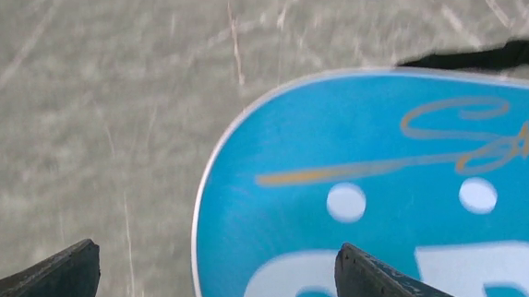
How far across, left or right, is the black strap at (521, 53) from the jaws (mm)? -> right by 228 millimetres
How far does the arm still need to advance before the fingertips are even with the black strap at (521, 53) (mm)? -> 206 millimetres
